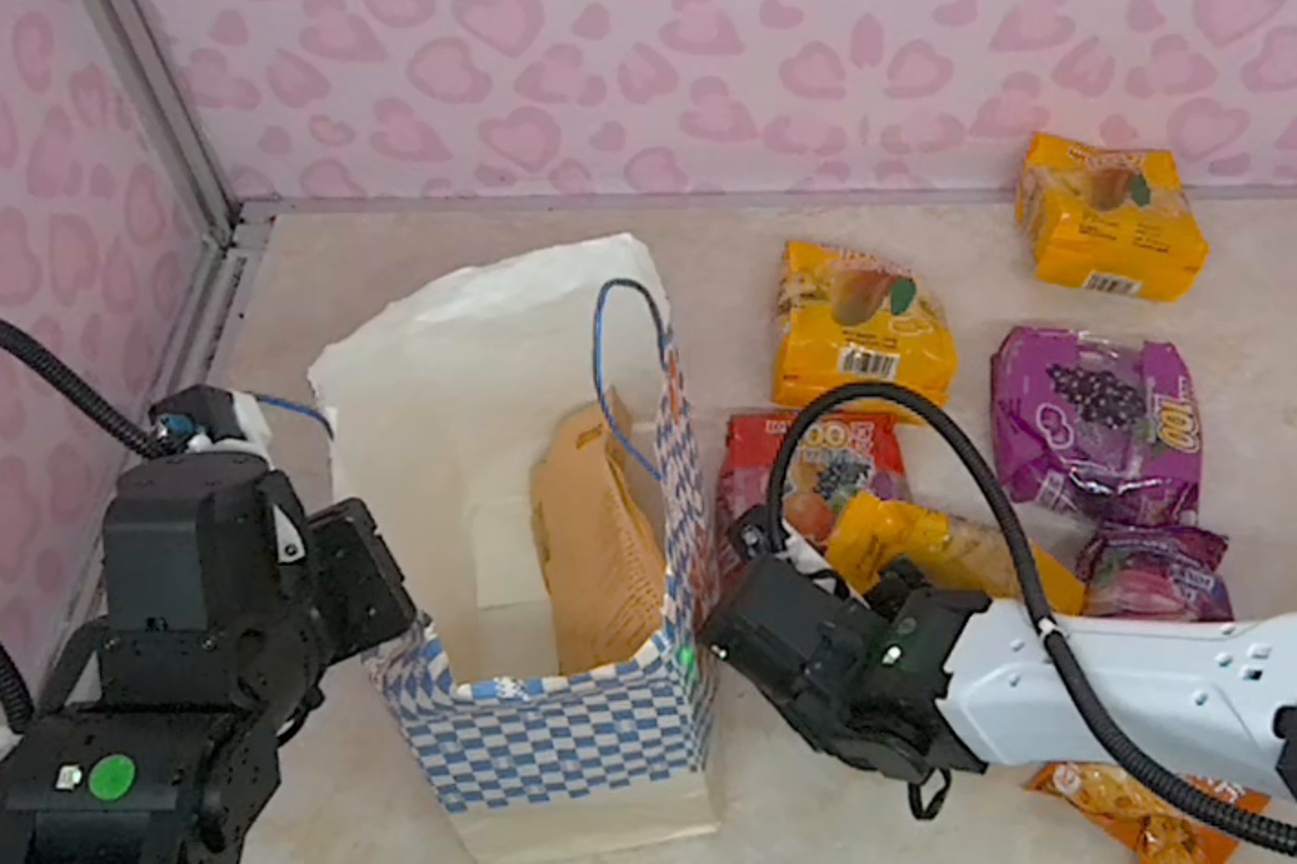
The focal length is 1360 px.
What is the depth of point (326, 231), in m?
1.207
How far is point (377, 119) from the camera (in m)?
1.190
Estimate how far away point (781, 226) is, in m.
1.214
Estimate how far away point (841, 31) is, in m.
1.126
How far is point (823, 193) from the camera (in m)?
1.251
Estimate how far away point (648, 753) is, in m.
0.759
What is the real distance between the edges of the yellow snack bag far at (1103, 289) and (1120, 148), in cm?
14.7
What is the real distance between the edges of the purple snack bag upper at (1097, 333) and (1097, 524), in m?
0.153
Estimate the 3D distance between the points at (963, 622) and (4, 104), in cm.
76.9
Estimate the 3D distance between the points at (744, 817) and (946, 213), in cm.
57.0
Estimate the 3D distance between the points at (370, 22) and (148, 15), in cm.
17.1
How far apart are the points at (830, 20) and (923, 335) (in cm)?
27.7
